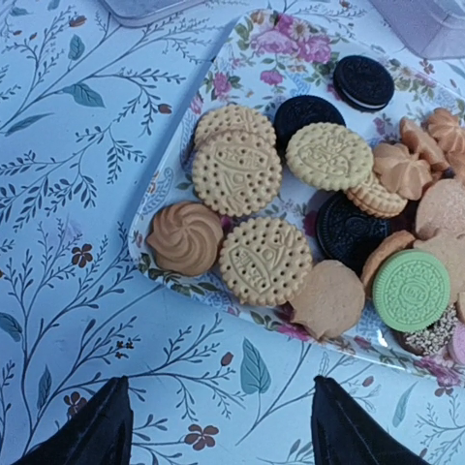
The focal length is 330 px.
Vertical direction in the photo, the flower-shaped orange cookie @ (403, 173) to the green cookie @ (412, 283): down.
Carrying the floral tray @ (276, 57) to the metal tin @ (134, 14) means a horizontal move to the left in the frame.
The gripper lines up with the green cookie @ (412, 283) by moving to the right.
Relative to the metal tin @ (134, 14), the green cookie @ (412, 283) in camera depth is closer.
